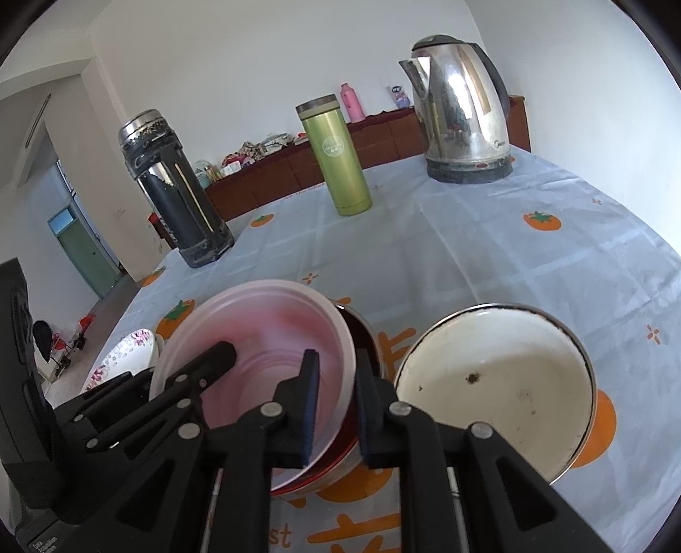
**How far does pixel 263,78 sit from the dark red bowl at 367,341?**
2.550m

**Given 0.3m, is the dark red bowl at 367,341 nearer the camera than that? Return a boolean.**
true

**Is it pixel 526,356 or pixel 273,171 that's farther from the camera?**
pixel 273,171

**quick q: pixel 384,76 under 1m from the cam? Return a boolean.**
false

